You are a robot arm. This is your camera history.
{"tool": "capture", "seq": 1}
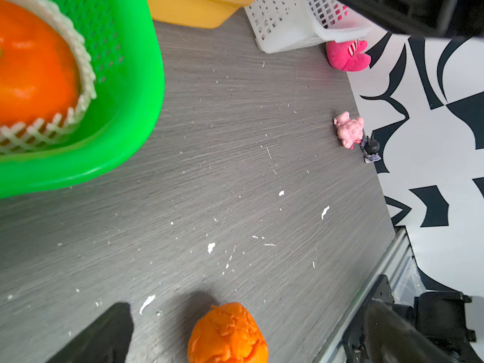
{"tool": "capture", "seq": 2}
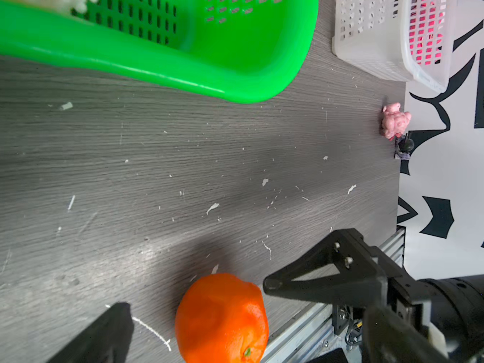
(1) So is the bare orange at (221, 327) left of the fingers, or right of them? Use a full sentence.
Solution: To line up with the bare orange at (221, 327), the gripper must shift left.
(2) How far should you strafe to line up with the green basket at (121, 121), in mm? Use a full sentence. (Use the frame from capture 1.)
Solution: I need to move sideways to line up with the green basket at (121, 121), and the move is 64 mm left.
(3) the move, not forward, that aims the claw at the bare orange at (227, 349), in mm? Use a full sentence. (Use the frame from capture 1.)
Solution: The end effector points straight at the bare orange at (227, 349) after shifting 12 mm left and 102 mm down.
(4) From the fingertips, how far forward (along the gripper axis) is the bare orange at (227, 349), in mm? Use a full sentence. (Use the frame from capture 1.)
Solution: The remaining forward travel before the fingers are even with the bare orange at (227, 349) is 47 mm.
